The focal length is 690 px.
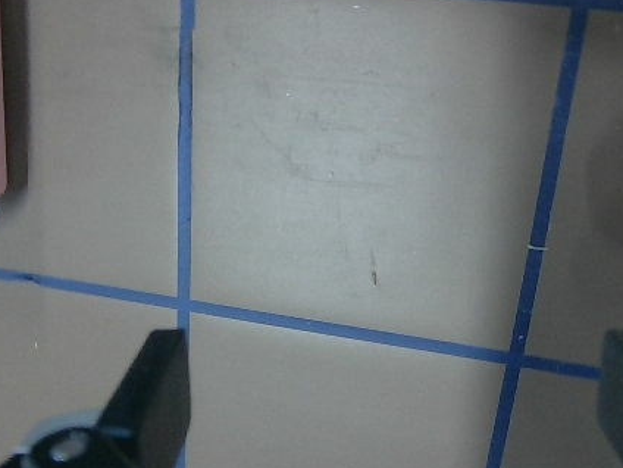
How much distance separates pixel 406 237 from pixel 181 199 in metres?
0.158

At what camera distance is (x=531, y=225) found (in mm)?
438

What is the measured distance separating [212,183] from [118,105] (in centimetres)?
8.1

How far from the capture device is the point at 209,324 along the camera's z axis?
51.7cm

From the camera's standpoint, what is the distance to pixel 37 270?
0.530 meters

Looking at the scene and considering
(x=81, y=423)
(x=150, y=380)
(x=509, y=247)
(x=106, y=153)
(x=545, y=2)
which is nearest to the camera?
(x=150, y=380)

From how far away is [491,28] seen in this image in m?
0.397

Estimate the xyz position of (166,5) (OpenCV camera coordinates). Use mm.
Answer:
(-92, -145, 432)

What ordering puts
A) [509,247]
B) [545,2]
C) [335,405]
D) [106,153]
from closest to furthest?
[545,2]
[509,247]
[106,153]
[335,405]

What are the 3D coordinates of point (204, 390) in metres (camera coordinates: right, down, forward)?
(-0.081, 0.120, 0.541)

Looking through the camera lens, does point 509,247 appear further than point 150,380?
Yes

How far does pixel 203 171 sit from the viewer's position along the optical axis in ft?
1.545

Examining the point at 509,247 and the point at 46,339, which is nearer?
the point at 509,247

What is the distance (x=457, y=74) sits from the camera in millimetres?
411

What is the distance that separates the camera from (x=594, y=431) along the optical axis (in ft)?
1.593

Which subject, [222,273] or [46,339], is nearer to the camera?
[222,273]

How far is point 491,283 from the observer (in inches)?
18.07

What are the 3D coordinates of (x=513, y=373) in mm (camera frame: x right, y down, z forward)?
(141, 97, 481)

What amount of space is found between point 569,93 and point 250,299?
25.8cm

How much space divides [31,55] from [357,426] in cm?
35.0

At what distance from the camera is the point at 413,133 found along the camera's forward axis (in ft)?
1.413

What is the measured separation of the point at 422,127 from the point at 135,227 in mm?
217

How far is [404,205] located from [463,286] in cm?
6.9
